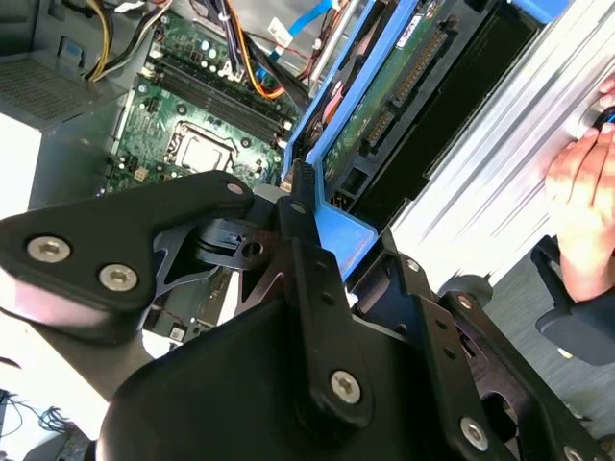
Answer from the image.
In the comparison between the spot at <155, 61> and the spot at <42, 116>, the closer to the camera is the spot at <42, 116>.
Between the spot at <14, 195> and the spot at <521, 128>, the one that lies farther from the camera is the spot at <521, 128>.
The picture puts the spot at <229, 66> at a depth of 35.3 centimeters.
